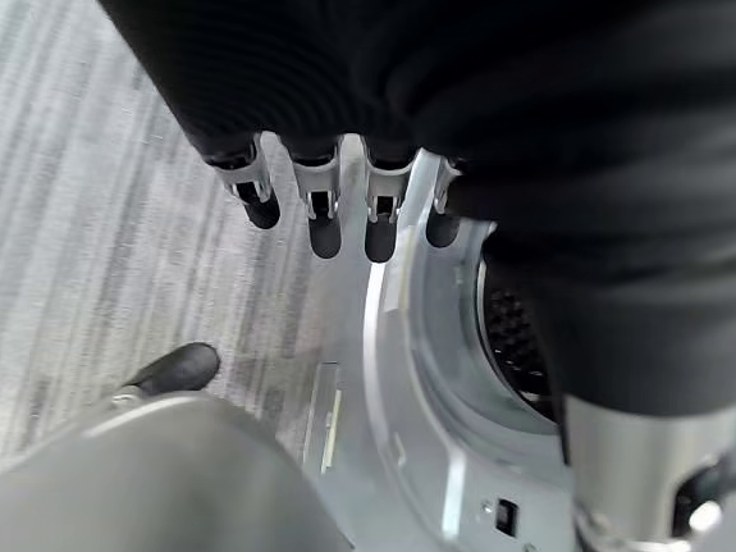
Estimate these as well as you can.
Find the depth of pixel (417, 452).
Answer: About 31.9cm
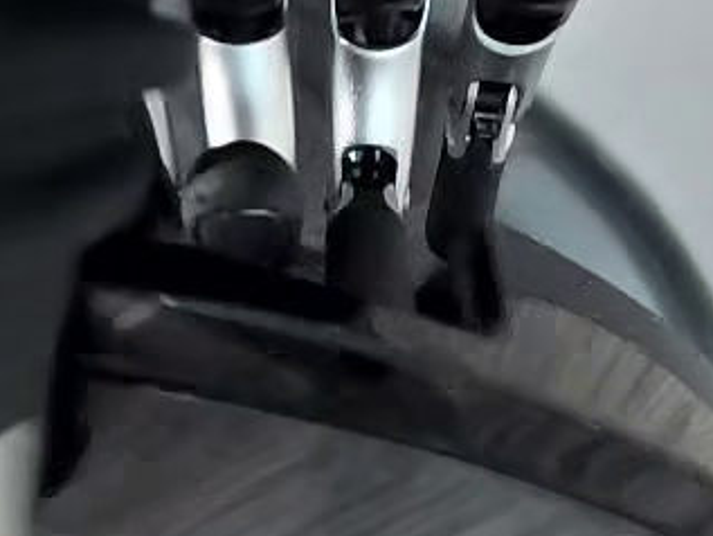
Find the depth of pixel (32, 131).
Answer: About 6.0cm
